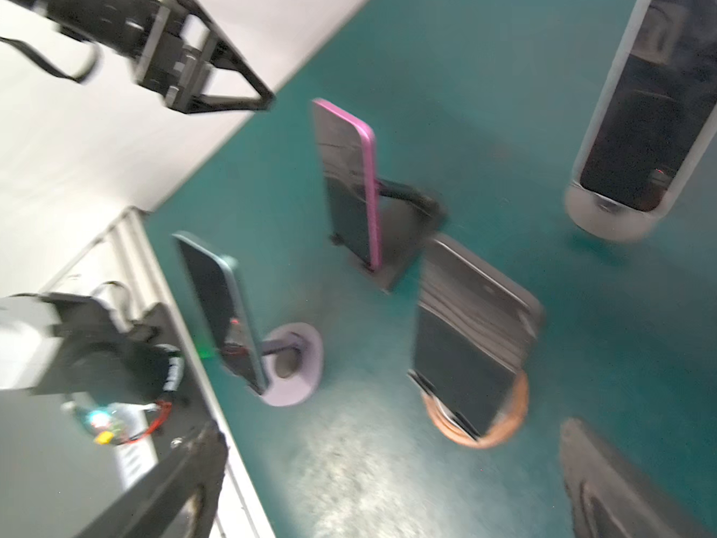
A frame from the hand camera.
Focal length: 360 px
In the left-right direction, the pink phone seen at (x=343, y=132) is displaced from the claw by 0.033 m left.
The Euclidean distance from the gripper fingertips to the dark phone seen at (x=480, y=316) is 0.111 m.
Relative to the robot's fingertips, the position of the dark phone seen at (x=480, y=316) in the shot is higher.
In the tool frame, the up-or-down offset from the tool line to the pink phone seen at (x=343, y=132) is 0.025 m up.
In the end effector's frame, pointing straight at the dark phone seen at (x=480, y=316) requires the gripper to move down.
